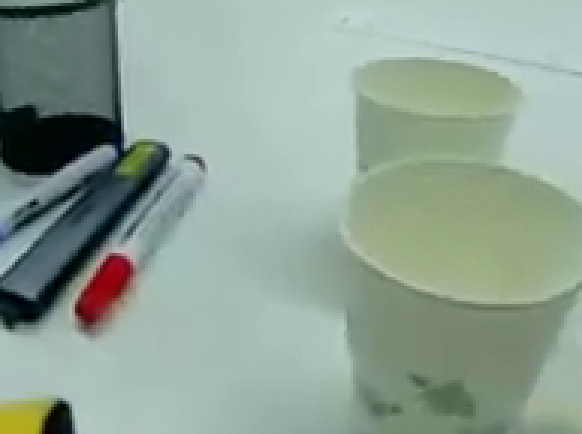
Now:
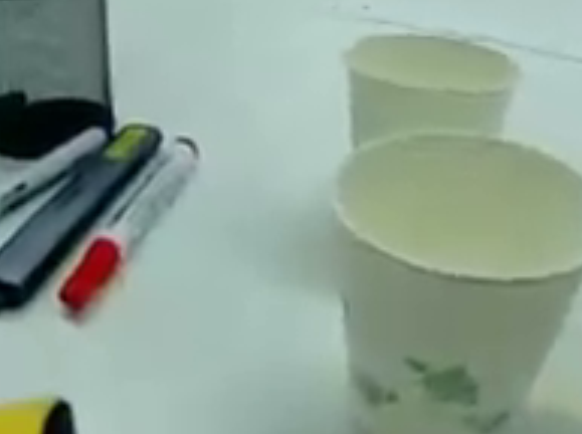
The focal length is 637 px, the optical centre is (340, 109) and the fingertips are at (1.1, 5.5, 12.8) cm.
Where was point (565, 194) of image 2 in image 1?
[560, 219]
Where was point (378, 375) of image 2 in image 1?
[382, 388]
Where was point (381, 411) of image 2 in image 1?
[384, 422]
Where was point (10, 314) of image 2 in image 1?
[26, 328]
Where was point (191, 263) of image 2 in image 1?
[200, 277]
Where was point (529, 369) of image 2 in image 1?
[524, 384]
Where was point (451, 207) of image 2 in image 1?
[452, 230]
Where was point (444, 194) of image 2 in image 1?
[446, 218]
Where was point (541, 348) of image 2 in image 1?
[536, 363]
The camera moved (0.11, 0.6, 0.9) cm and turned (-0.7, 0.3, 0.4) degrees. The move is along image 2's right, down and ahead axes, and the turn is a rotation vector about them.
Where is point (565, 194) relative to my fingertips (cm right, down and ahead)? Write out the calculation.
Same point in image 1: (560, 219)
Lens distortion: too large to triangulate
Estimated depth ~ 17.3 cm
Right of the camera ~ 6.4 cm
Down from the camera ~ 2.4 cm
Offset = (right, down, depth) - fingertips = (6.4, 2.4, 17.3) - (1.1, 5.5, 12.8) = (5.3, -3.1, 4.5) cm
Between the fingers? no
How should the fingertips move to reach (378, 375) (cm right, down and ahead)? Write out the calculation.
Same point in image 1: (382, 388)
Lens distortion: too large to triangulate
Estimated depth ~ 15.3 cm
Right of the camera ~ 1.0 cm
Down from the camera ~ 6.8 cm
Offset = (right, down, depth) - fingertips = (1.0, 6.8, 15.3) - (1.1, 5.5, 12.8) = (-0.1, 1.3, 2.5) cm
Between the fingers? no
